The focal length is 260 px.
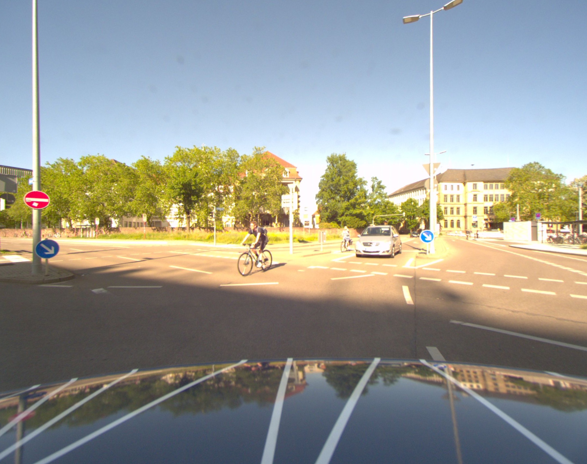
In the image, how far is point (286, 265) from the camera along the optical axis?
34.9 ft

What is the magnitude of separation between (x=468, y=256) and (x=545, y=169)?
86.4 meters

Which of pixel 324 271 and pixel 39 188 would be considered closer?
pixel 324 271

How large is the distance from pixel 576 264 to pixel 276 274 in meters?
12.7

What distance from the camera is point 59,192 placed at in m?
52.5

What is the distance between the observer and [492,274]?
8.36 m

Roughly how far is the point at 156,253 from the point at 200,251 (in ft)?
9.05

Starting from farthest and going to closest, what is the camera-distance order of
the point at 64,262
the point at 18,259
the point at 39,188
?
the point at 39,188 → the point at 18,259 → the point at 64,262

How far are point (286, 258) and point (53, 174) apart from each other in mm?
68283

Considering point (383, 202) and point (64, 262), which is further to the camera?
point (383, 202)

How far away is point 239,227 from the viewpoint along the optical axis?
54.2 meters

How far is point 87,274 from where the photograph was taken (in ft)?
30.6

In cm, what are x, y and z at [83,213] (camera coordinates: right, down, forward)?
(-4057, -363, 4931)

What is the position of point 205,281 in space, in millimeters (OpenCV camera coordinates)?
(-2664, 1490, 7755)

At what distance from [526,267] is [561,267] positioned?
1.45 meters

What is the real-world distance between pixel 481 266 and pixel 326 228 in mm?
47326

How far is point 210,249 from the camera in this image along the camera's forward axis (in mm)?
19923

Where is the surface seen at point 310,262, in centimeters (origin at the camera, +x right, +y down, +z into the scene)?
(76, 136, 1175)

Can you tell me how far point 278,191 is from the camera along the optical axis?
53366 mm

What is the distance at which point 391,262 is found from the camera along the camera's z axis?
37.3ft

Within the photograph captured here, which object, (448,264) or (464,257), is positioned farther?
(464,257)

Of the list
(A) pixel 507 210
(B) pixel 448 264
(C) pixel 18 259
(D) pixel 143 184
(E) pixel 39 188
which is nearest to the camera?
(B) pixel 448 264

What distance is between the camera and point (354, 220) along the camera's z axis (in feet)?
205
